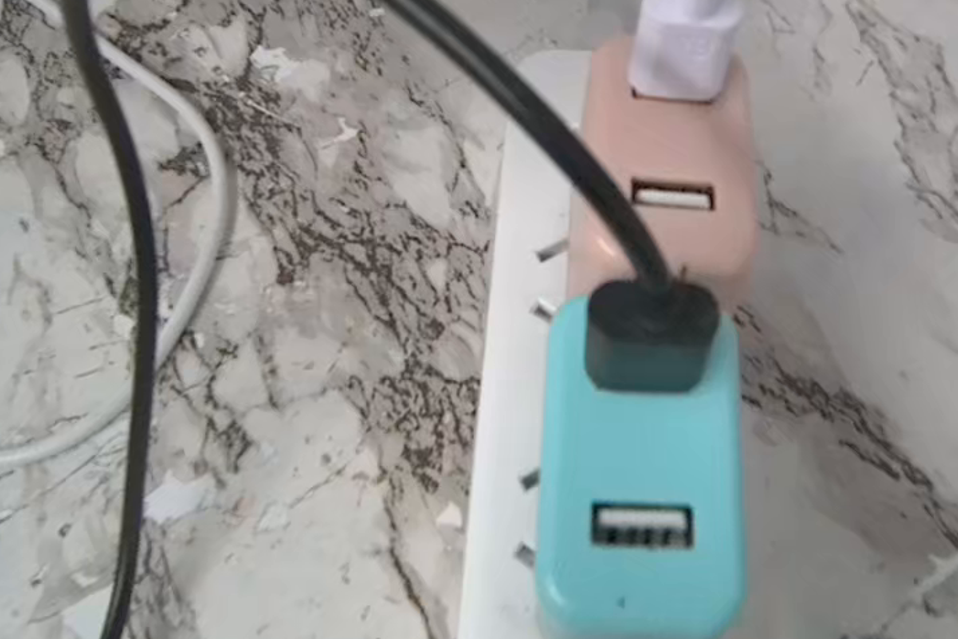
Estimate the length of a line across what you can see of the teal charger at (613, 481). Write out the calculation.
True size ≈ 2.4 cm
Edges: (540, 481), (741, 481)
Size in the image = 741 − 540 = 201 px
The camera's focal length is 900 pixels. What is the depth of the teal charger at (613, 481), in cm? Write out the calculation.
Distance = focal length × true size ÷ size in the image = 900 × 2.4 ÷ 201 = 10.7 cm
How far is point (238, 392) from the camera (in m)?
0.188
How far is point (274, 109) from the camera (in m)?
0.223
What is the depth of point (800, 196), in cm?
21.5
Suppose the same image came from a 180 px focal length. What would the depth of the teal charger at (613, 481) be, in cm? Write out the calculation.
Distance = focal length × true size ÷ size in the image = 180 × 2.4 ÷ 201 = 2.1 cm
